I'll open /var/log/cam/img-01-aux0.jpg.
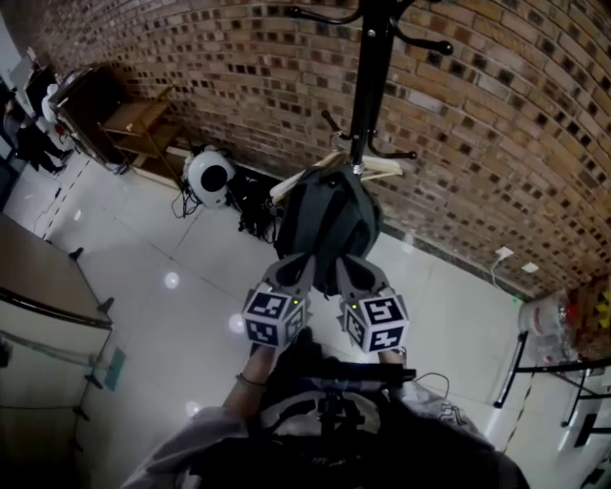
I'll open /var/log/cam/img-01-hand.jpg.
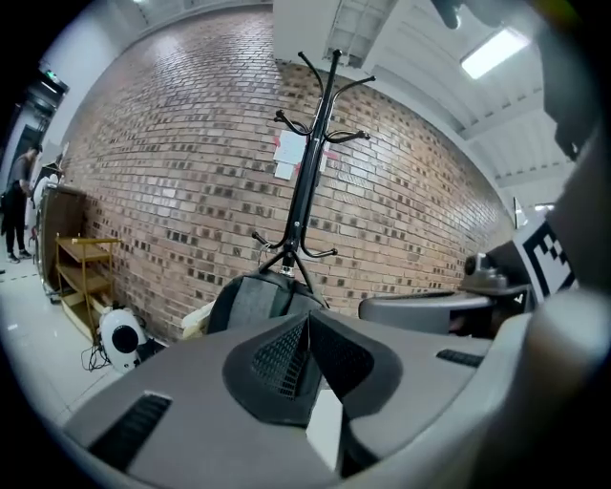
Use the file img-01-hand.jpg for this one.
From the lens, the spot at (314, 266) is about 78.0 cm away.
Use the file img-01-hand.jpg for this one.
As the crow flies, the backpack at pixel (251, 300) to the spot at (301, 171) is 34.0 cm.
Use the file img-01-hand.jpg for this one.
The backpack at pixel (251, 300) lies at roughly 23.8 cm from the camera.
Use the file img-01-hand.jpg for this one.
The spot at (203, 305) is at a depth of 69.0 cm.
